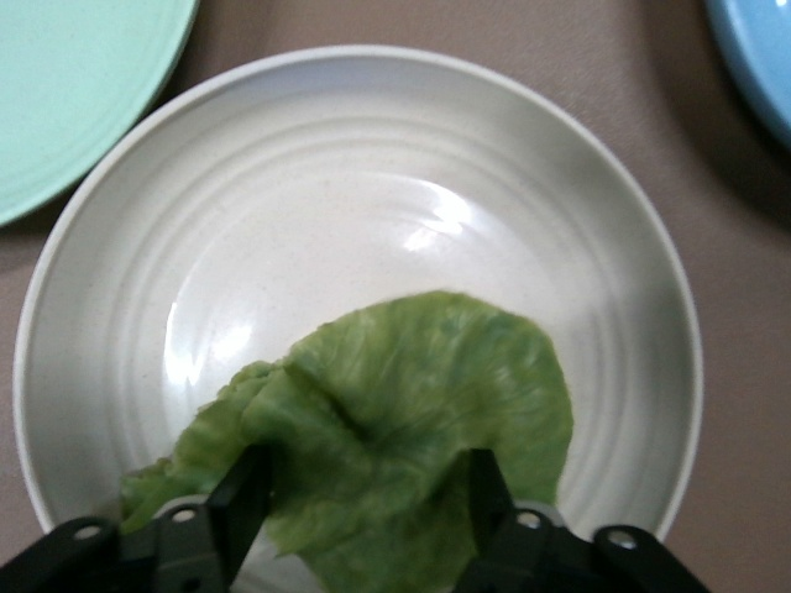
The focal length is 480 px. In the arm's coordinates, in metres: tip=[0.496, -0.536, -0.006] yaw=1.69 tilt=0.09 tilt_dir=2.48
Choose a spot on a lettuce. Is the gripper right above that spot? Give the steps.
Lettuce: at (396, 419)
Going straight down, the gripper lands at: (369, 482)
Offset right in the picture ≈ 0.008 m
Offset up in the picture ≈ 0.028 m
Picture right, in the arm's axes = (cos(yaw), sin(yaw)) = (cos(1.69), sin(1.69)) = (-0.119, 0.993)
Picture up, in the arm's axes = (-sin(yaw), cos(yaw)) = (-0.993, -0.119)
Move = offset right × picture right + offset up × picture up = 0.008 × (-0.119, 0.993) + 0.028 × (-0.993, -0.119) = (-0.029, 0.005) m
New position = tip + move = (0.496, -0.536) + (-0.029, 0.005) = (0.467, -0.531) m
Distance to move = √((-0.029)² + 0.005²) = 0.029 m
Lined up (within 0.02 m)? 0.029 ≥ 0.02, so no
